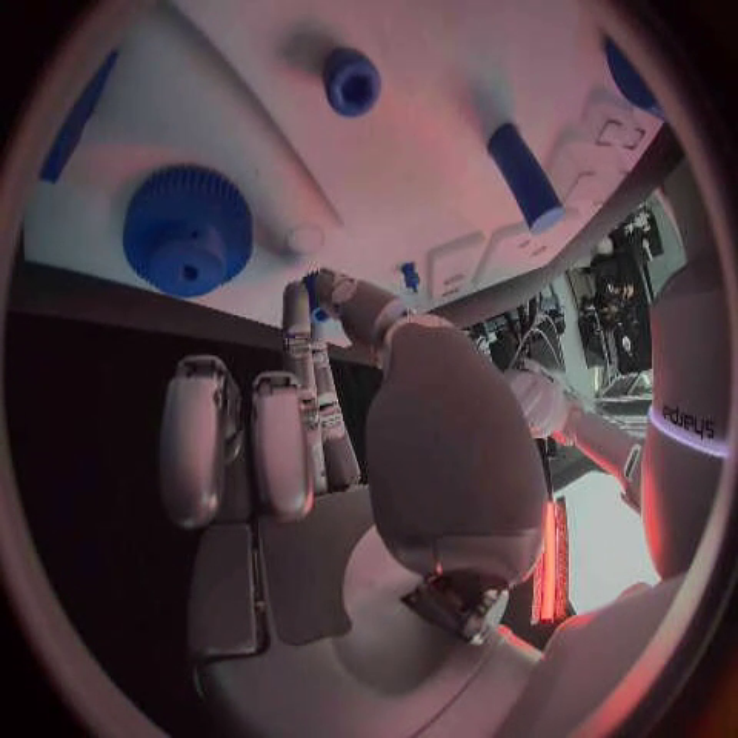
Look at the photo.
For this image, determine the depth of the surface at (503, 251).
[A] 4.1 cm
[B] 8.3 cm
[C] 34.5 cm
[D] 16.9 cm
[D]
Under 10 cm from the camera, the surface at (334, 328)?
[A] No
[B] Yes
[A]
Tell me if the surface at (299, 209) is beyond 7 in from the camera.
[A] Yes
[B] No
[B]
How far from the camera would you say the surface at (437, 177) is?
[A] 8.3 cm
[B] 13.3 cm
[A]
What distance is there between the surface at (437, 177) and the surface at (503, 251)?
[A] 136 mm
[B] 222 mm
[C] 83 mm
[A]
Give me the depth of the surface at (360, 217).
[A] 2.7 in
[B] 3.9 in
[B]
